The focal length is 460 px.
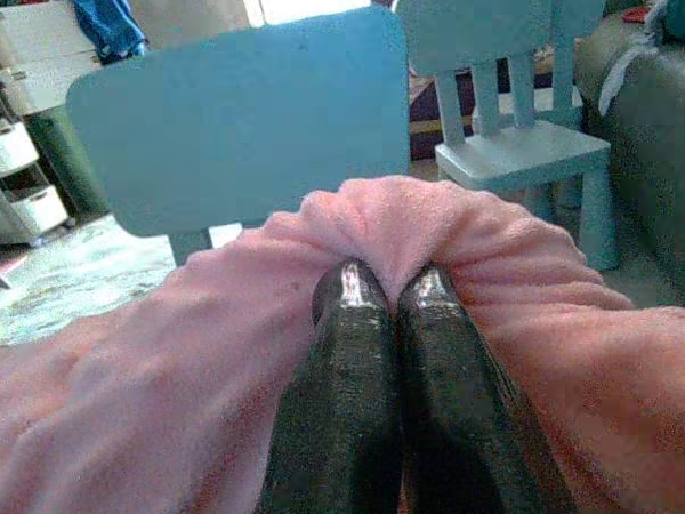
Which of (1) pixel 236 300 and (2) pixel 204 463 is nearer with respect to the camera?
(2) pixel 204 463

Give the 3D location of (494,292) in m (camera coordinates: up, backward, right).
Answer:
(-0.008, -0.106, 0.035)

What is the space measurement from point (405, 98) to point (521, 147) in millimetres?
634

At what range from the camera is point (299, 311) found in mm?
105

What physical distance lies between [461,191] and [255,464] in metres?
0.076

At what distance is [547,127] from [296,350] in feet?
3.583

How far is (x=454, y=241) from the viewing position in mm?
106

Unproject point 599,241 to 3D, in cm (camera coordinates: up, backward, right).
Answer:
(3.2, -95.0, 53.0)

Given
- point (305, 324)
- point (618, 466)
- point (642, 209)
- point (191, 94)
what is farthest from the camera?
point (642, 209)

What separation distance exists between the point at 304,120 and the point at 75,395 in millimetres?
392

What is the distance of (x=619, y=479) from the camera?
0.076 m

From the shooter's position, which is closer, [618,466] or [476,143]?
[618,466]

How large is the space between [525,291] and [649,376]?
1.30 inches

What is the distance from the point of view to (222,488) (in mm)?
86

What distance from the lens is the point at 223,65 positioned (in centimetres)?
44.8

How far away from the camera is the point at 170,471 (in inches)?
3.38

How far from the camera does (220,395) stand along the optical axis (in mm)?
93

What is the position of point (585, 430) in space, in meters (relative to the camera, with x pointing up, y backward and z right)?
(-0.030, -0.081, 0.042)

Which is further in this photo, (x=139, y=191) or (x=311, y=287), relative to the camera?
(x=139, y=191)

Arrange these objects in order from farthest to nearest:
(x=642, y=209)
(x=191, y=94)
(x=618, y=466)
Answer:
(x=642, y=209) → (x=191, y=94) → (x=618, y=466)

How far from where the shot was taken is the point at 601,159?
0.886 meters

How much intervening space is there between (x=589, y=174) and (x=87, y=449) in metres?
0.994

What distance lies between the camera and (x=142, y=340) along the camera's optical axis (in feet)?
0.332
